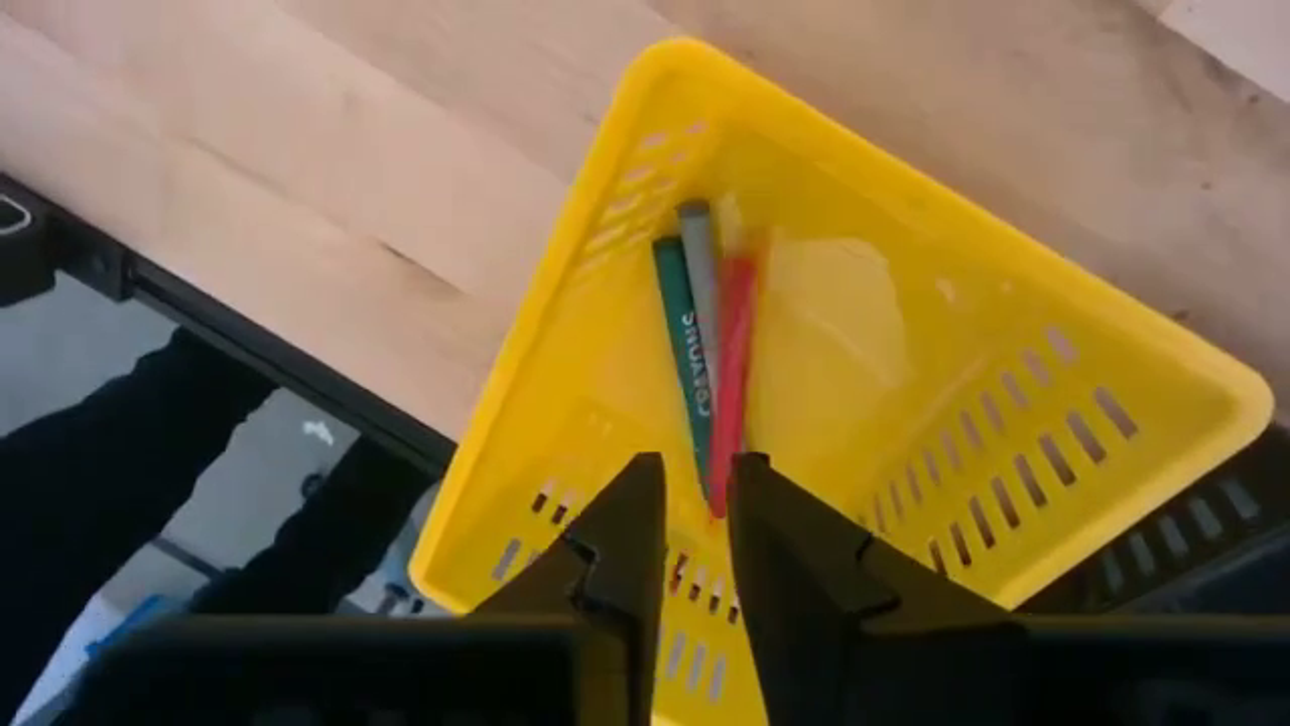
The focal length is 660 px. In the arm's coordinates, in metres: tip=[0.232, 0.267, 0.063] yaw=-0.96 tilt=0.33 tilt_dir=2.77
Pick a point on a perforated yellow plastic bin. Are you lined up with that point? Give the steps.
Perforated yellow plastic bin: at (988, 404)
Where the gripper would land: (757, 304)
Error right in the image: about 0.057 m
Error up in the image: about -0.014 m
Image right, in the arm's axes = (cos(yaw), sin(yaw)) = (cos(-0.96), sin(-0.96)) = (0.574, -0.819)
Image up, in the arm's axes = (-sin(yaw), cos(yaw)) = (0.819, 0.574)
Move = error right * image right + error up * image up = 0.057 * (0.574, -0.819) + (-0.014) * (0.819, 0.574) = (0.021, -0.055) m
New position = tip + move = (0.232, 0.267) + (0.021, -0.055) = (0.253, 0.212) m
Distance to move = sqrt(0.021^2 + (-0.055)^2) = 0.059 m
Lined up (within 0.02 m)? 0.059 >= 0.02, so no
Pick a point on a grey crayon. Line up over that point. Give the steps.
Grey crayon: at (696, 214)
Where the gripper would land: (757, 304)
Error right in the image: about -0.017 m
Error up in the image: about 0.023 m
Image right, in the arm's axes = (cos(yaw), sin(yaw)) = (cos(-0.96), sin(-0.96)) = (0.574, -0.819)
Image up, in the arm's axes = (-sin(yaw), cos(yaw)) = (0.819, 0.574)
Move = error right * image right + error up * image up = -0.017 * (0.574, -0.819) + 0.023 * (0.819, 0.574) = (0.009, 0.027) m
New position = tip + move = (0.232, 0.267) + (0.009, 0.027) = (0.241, 0.294) m
Distance to move = sqrt(0.009^2 + 0.027^2) = 0.028 m
Already lined up (within 0.02 m)? 0.028 >= 0.02, so no
